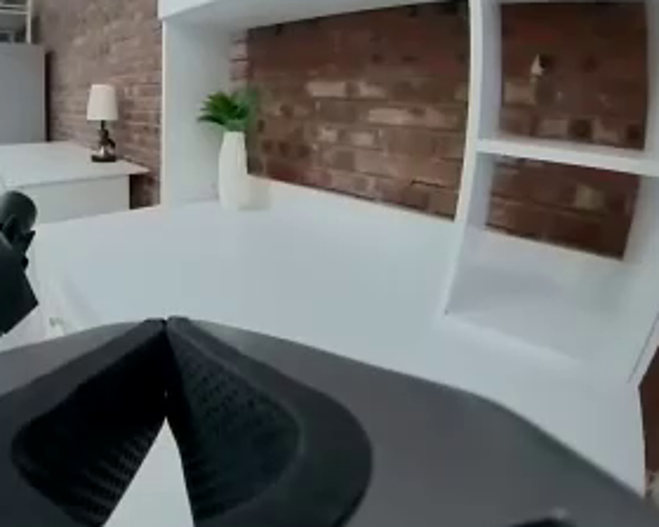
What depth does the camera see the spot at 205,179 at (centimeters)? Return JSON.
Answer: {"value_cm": 98.4}
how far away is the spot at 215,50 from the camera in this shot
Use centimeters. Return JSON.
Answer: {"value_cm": 85.1}
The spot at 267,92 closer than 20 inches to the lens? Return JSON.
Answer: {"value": false}
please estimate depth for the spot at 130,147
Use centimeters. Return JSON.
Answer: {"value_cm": 144.6}
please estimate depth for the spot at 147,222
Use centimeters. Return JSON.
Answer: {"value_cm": 77.0}
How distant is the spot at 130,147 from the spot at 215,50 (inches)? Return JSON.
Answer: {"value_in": 34.3}
